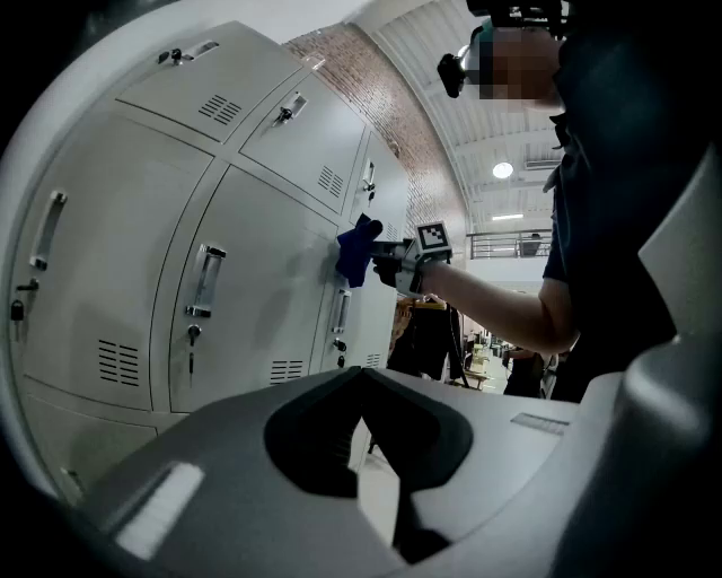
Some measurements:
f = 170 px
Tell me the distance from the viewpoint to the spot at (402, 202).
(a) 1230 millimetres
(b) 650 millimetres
(b) 650 millimetres
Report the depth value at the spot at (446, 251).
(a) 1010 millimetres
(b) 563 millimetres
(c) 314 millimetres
(c) 314 millimetres
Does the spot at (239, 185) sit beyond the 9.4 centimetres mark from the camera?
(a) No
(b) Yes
(b) Yes
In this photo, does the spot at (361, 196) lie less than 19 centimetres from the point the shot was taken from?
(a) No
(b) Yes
(a) No
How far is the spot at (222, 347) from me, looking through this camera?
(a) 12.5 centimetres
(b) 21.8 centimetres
(b) 21.8 centimetres
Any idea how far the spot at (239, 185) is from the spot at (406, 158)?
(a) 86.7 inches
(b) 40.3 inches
(a) 86.7 inches
